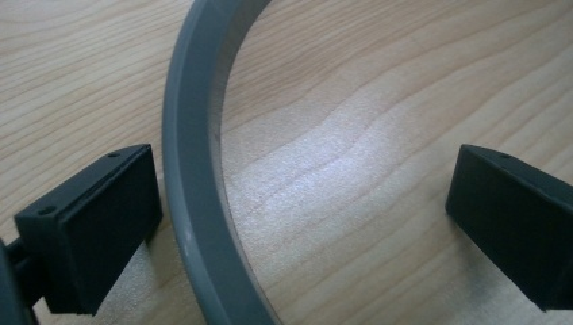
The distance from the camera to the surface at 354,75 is 11.6 cm.
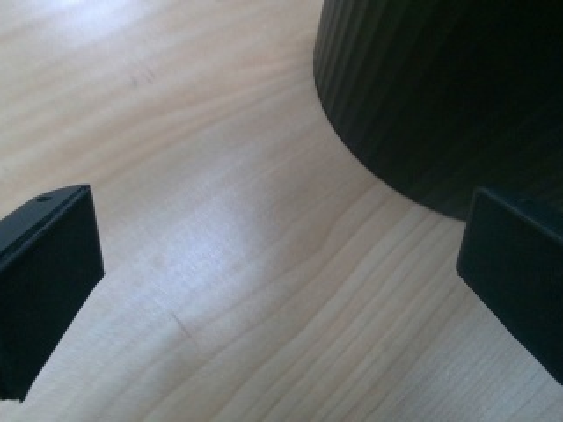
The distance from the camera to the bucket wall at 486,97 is 13.8 cm.
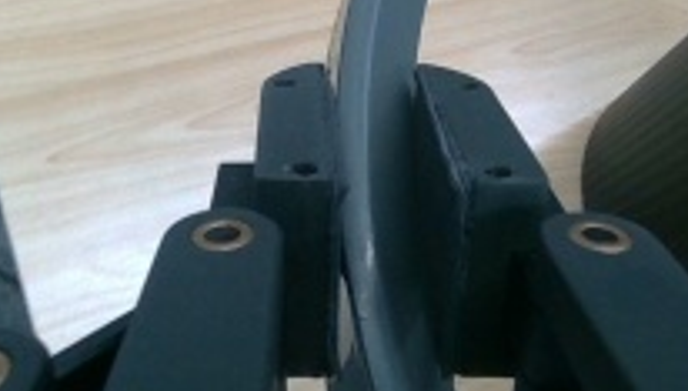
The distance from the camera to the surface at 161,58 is 40.6 cm.
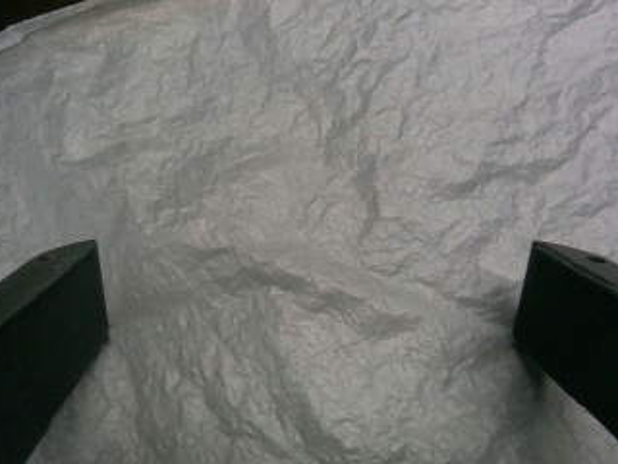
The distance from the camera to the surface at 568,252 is 9.0 cm.
